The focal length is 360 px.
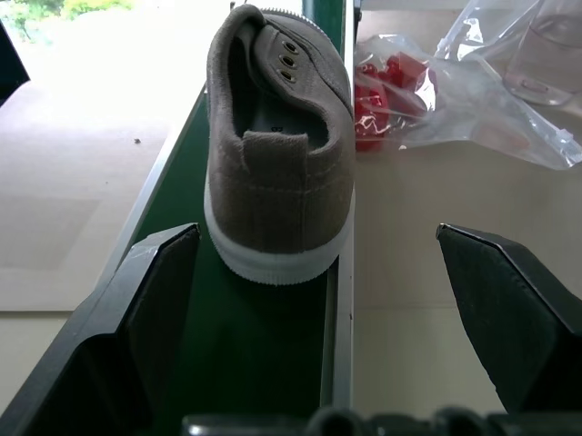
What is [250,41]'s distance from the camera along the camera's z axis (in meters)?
0.12

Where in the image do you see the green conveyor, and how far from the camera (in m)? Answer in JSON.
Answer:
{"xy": [245, 354], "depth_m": 0.105}

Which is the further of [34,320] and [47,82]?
[47,82]

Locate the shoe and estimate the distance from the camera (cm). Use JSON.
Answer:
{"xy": [274, 153], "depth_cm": 8.3}

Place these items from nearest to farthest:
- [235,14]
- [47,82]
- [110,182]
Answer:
[235,14], [110,182], [47,82]

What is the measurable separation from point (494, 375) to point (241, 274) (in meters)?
0.07

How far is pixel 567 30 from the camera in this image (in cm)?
27.3

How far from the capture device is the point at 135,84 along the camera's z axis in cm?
31.0

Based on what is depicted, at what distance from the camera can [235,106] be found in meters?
0.11

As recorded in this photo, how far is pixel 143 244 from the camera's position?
0.08 m

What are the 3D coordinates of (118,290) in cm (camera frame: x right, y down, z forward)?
(-3.2, 1.3, 6.5)

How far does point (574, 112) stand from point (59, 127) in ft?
1.38

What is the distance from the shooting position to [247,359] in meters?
0.10

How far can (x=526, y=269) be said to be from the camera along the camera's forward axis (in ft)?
0.23

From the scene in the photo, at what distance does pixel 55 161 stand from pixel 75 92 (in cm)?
8.9

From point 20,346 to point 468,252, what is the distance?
0.627 feet

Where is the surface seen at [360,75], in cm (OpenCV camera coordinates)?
(5.0, -10.4, 25.7)

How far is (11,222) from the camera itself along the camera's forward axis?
0.21 m

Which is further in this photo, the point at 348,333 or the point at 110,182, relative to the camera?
the point at 110,182
